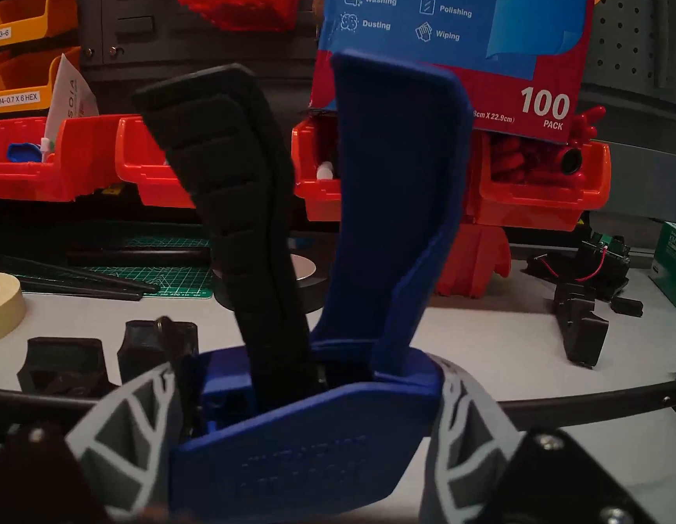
I want to know how far point x=1, y=172 is from point x=546, y=348. Answer in cm.
47.6 centimeters
Can you tell how far point x=67, y=34 is from the camera in cm?
38.6 centimeters
Based on this photo, what's the distance between point x=491, y=337 and point x=75, y=294 in cm?
36.0 centimeters
